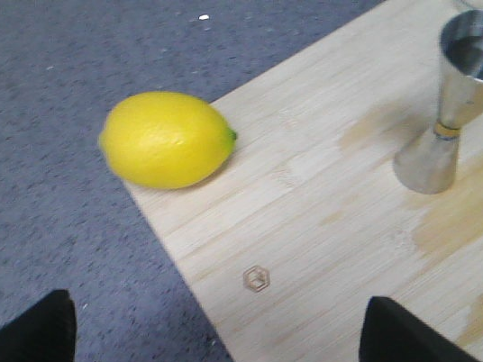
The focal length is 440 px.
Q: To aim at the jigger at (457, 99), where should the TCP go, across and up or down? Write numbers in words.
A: right twelve centimetres, up four centimetres
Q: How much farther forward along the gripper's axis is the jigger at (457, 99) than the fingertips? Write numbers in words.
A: thirteen centimetres
